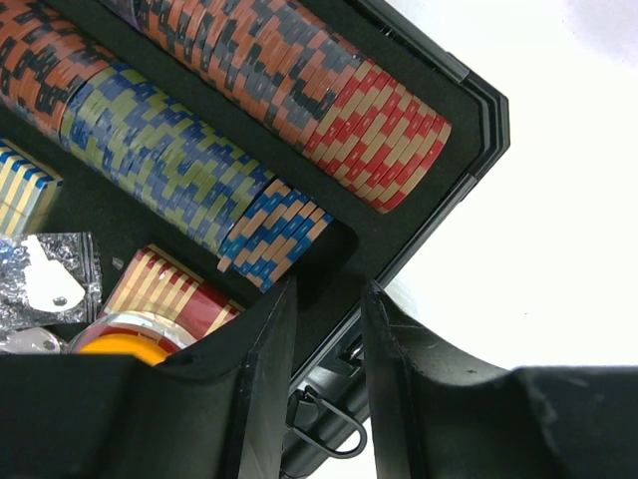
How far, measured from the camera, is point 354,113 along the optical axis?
0.393 ft

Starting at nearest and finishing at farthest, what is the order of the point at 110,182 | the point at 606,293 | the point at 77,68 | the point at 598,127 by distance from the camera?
the point at 77,68, the point at 110,182, the point at 598,127, the point at 606,293

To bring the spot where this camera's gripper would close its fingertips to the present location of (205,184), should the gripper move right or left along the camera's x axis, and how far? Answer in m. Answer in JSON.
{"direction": "left", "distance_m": 0.041}

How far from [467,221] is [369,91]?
0.10 m

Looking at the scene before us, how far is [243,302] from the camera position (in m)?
0.16

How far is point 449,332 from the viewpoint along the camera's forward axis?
0.21 metres

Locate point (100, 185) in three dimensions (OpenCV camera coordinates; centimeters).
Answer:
(-8.7, -2.1, 15.0)

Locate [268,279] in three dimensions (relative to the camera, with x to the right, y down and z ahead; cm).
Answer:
(-2.0, 1.4, 14.0)

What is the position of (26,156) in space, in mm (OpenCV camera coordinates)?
(-115, -32, 149)

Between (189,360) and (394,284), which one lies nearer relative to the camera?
(189,360)

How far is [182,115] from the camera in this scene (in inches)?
5.32

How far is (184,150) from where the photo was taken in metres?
0.13

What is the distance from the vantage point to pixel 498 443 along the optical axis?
0.03 meters

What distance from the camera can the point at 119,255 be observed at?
15.8cm

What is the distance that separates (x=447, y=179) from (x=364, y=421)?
13.8 centimetres

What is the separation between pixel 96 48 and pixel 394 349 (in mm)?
138

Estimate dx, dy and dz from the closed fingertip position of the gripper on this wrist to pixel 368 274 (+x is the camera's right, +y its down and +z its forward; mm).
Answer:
(16, -6, 0)

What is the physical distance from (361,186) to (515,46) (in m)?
0.11

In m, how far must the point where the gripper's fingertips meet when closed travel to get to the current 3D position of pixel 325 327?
0.02

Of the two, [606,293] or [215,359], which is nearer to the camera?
[215,359]

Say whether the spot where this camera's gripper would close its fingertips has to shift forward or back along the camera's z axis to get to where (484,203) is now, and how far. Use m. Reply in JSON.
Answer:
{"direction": "forward", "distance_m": 0.041}

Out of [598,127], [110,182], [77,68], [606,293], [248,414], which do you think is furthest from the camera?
[606,293]

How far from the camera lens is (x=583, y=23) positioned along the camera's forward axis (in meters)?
0.17

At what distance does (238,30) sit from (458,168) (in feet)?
0.28

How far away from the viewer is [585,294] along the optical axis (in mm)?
199

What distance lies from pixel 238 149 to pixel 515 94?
0.13m

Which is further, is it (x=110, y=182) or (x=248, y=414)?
(x=110, y=182)
